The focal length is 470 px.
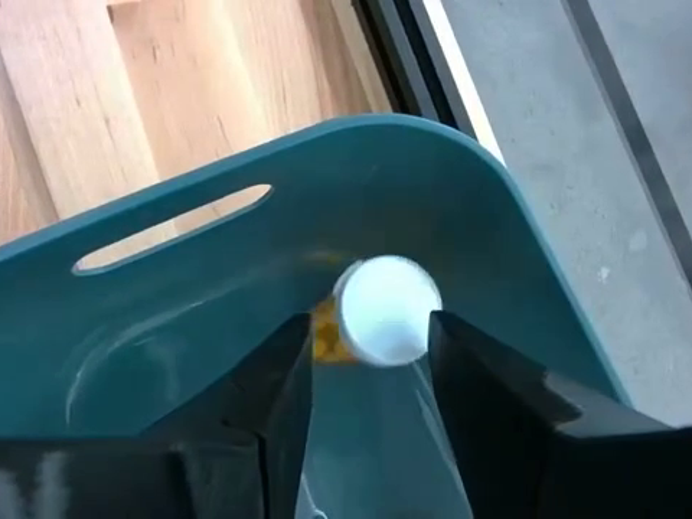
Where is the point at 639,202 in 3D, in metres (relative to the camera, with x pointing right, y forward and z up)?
(0.733, 1.177, 0.143)

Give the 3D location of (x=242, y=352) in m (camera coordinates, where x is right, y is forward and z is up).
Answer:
(-0.035, 0.159, -0.032)

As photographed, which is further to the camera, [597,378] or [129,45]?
[129,45]

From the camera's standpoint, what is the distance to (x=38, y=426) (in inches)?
5.10

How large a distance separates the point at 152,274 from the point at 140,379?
46mm

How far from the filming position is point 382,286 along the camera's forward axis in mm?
111

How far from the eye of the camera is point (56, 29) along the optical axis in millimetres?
164

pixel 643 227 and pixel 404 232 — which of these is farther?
pixel 643 227

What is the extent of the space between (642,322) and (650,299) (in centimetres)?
6.4

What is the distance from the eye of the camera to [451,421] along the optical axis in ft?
0.335

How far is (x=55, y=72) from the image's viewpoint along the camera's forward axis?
0.162m

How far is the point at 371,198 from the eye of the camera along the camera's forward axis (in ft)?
0.425

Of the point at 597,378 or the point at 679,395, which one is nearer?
the point at 597,378

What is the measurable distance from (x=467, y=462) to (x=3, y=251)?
0.095 metres

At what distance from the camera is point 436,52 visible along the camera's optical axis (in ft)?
0.584

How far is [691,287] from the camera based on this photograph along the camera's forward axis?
117.1 centimetres

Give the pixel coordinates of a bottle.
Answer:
(385, 309)

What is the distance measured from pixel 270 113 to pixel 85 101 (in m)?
0.065
